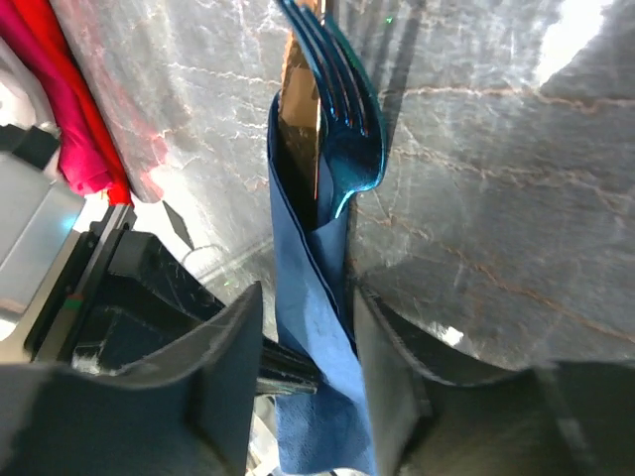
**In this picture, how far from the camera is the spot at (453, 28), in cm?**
It's about 7.4 centimeters away.

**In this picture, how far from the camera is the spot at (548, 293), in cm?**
Depth: 8.7 centimeters.

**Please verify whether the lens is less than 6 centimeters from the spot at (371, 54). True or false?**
False.

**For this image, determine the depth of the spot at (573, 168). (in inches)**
2.8 inches, roughly.

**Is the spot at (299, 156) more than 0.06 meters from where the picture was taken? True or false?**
True.

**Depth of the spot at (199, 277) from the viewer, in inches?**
It's roughly 15.0 inches from the lens.

